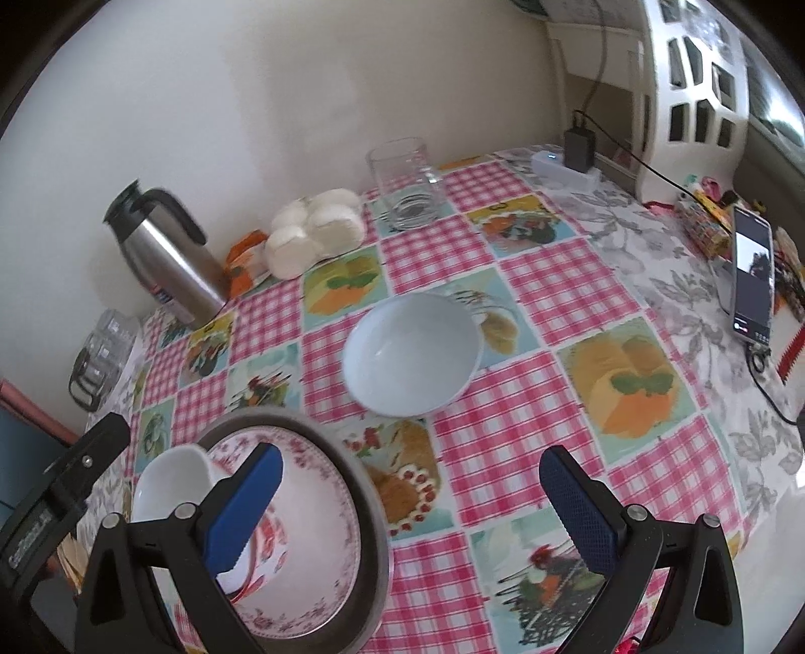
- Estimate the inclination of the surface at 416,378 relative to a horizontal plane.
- 3°
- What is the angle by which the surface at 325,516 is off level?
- 11°
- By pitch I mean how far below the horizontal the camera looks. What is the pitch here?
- 51°
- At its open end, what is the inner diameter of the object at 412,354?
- 0.10 metres
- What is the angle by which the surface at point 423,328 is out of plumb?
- 56°
